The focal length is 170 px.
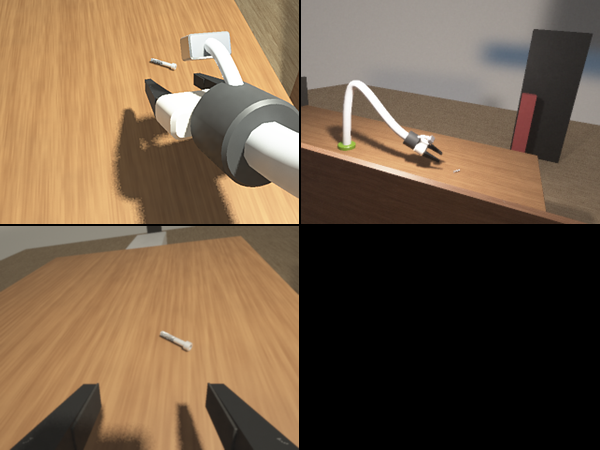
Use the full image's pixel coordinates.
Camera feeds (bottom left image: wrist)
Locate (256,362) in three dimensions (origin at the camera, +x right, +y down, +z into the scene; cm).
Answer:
(9.8, 2.2, 15.1)

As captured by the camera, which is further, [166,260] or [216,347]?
[166,260]

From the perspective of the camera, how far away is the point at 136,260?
41.5cm

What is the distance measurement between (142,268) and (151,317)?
18.8cm

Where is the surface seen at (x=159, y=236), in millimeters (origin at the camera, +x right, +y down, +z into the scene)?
(86, -853, 1393)

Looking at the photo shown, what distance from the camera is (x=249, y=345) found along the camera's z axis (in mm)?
167

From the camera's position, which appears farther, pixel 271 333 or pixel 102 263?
pixel 102 263

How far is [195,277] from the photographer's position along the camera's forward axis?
11.69 inches

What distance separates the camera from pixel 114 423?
0.129 metres

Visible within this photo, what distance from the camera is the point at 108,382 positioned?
158mm

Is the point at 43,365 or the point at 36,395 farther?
the point at 43,365

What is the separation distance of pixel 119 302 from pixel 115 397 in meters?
0.166

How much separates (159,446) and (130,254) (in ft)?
1.532

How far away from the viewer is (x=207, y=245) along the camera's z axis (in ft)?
1.363

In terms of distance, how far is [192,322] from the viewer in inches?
8.09

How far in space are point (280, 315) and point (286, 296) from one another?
4.7 centimetres

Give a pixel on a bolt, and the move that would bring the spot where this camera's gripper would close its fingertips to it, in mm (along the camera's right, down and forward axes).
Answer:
(177, 341), offset (28, -27, 89)

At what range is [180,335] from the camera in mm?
191
